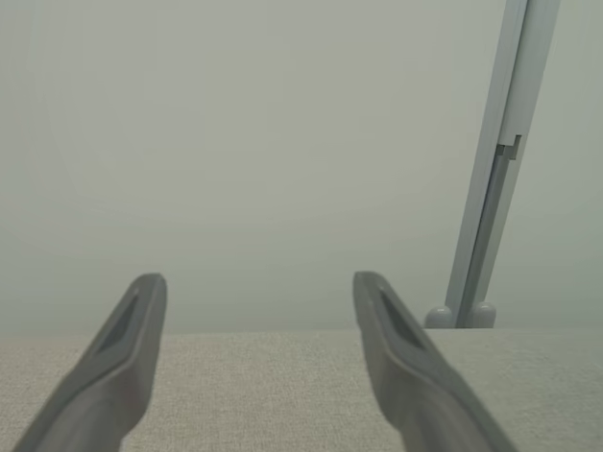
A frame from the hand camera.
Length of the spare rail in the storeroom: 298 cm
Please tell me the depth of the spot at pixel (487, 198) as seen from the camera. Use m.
0.710 metres.
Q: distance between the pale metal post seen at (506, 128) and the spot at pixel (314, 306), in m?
0.371 metres.
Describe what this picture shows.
Two grey gripper fingers reach over a speckled surface, with a plain pale wall and a slanted metal post behind it.
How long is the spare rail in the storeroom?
The spare rail in the storeroom is 298 cm long.
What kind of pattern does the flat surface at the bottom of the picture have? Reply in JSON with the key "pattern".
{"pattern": "fine speckles"}
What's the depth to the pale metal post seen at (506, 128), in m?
0.680 metres.
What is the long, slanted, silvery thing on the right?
A metal post
